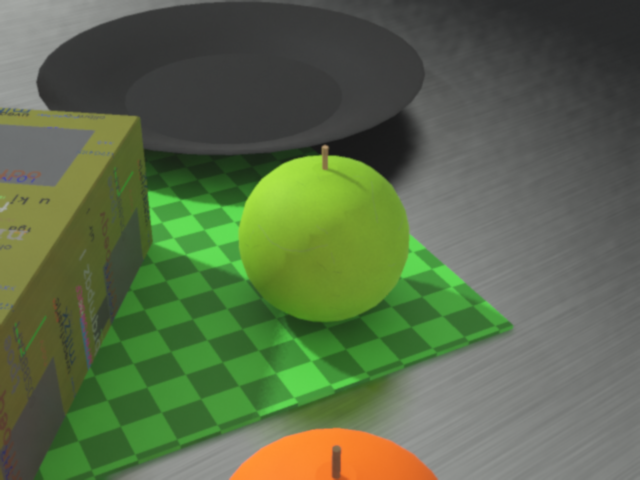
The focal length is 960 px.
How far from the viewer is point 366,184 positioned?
1.311ft

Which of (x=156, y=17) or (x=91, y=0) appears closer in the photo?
(x=156, y=17)

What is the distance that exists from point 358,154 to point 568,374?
0.212 meters

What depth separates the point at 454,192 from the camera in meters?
0.529

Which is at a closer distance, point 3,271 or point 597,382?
point 3,271

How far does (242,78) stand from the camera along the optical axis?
2.108ft

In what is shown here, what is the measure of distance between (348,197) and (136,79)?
296 millimetres

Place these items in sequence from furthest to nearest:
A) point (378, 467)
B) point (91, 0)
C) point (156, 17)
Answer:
point (91, 0) > point (156, 17) > point (378, 467)

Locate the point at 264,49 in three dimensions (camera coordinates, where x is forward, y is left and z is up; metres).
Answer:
(0.681, 0.039, 0.135)

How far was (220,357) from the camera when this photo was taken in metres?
0.406

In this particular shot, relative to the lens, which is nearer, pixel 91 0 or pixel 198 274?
pixel 198 274

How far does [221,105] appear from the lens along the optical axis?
0.607 m

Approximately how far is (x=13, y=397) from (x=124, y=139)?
0.460 feet

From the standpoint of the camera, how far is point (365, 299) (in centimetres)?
40.1

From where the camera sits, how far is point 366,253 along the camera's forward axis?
389 millimetres

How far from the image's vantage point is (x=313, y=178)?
39.7 cm

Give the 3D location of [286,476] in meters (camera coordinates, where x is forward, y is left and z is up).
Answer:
(0.260, 0.009, -0.064)

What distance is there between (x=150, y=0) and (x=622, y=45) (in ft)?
1.234

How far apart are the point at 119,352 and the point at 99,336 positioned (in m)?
0.011

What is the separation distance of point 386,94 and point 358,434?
1.150 ft

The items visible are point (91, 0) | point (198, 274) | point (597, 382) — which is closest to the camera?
point (597, 382)

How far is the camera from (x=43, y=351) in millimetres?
347

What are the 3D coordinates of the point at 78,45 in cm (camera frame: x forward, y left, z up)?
(64.2, 16.2, 13.0)
